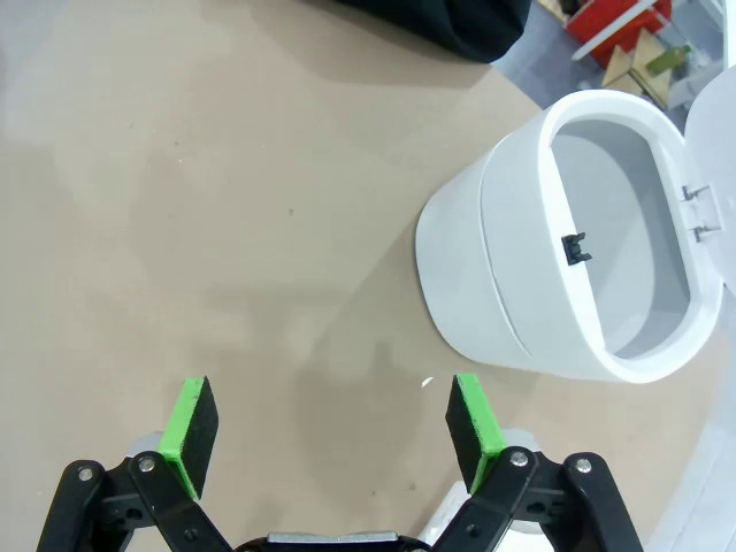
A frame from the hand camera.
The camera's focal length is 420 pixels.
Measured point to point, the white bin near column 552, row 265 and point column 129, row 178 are 24.1 cm apart.
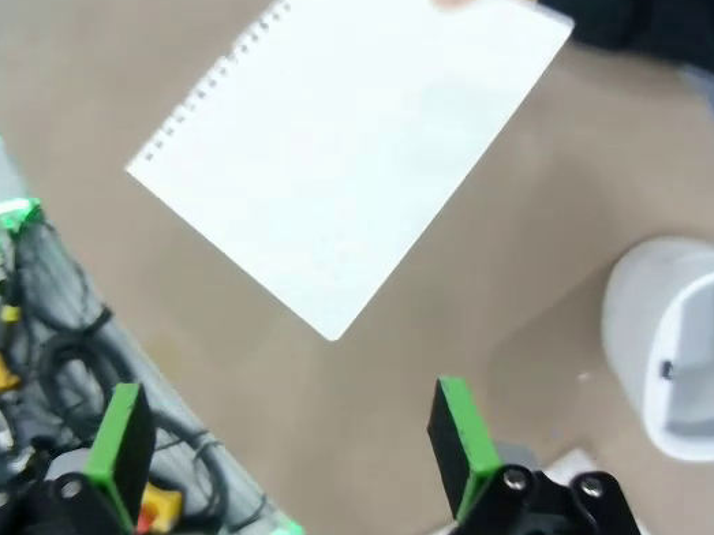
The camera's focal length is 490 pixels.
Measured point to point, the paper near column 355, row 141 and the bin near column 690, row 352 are 36.1 cm apart.
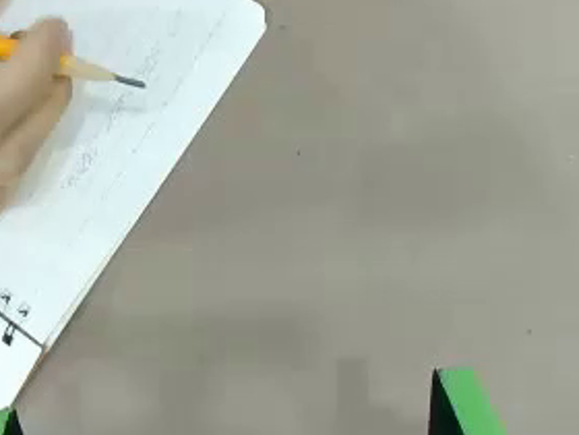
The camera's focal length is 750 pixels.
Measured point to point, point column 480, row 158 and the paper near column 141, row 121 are 11.7 cm apart.
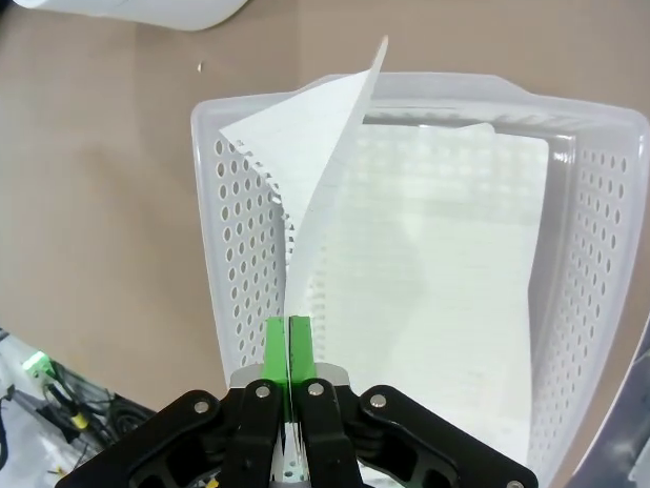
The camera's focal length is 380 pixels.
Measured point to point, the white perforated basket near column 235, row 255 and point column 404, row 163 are 11.4 cm apart.
